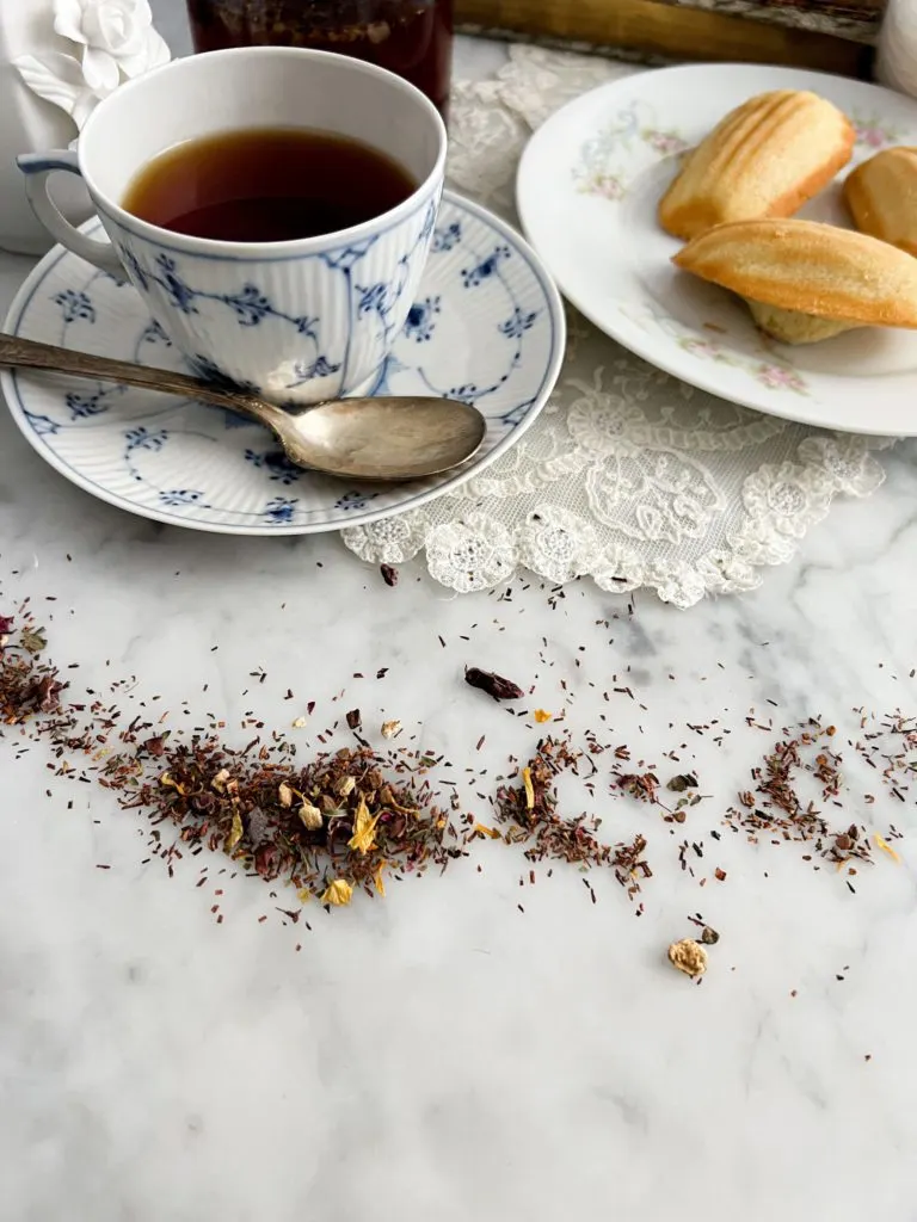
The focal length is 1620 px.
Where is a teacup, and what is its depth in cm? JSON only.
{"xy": [260, 277], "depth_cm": 34.4}
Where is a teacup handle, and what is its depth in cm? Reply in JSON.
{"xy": [54, 215], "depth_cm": 37.8}
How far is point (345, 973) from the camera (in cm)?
32.3
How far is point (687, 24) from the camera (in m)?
0.51
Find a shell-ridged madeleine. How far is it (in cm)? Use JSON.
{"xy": [759, 162], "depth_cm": 44.1}
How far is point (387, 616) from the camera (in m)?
0.37
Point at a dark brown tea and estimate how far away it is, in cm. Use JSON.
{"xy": [266, 186], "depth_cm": 38.9}
